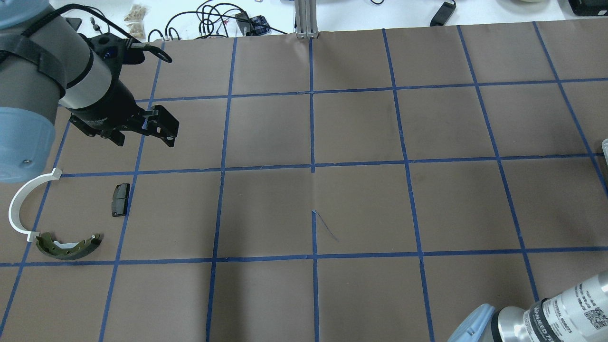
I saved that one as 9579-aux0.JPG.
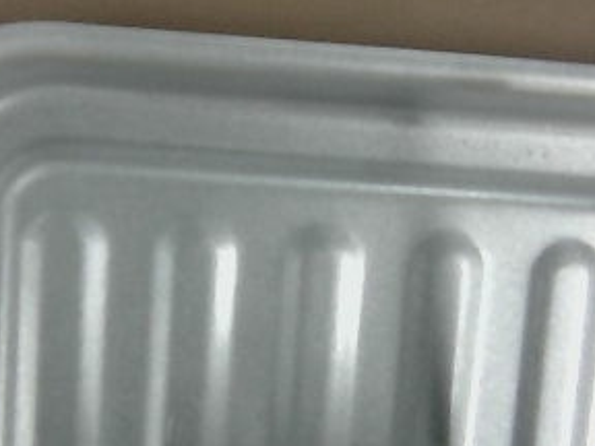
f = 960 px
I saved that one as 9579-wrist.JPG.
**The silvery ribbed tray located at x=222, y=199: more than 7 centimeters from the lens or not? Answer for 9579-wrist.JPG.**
Yes

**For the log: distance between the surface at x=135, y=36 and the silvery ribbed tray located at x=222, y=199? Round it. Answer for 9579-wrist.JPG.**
3 centimeters

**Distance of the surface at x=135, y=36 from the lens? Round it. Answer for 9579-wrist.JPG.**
14 centimeters

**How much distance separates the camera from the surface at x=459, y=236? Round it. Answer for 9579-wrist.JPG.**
16 centimeters

